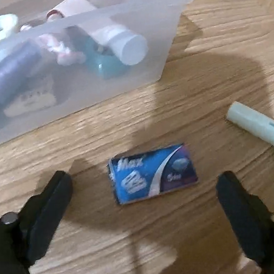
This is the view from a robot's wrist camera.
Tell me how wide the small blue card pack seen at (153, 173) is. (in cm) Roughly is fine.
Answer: 3 cm
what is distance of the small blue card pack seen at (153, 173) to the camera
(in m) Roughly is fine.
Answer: 0.12 m
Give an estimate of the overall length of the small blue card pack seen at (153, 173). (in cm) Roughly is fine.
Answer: 5 cm
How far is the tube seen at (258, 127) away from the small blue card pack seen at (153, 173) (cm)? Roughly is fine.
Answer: 8 cm
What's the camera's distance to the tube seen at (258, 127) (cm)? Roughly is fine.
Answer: 13 cm
